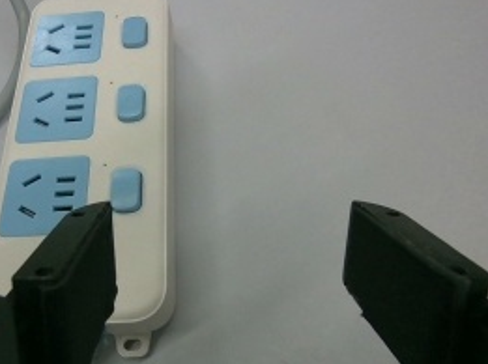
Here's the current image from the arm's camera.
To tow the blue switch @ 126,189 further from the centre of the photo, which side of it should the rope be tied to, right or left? Left
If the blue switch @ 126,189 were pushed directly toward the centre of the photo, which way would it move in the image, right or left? Right
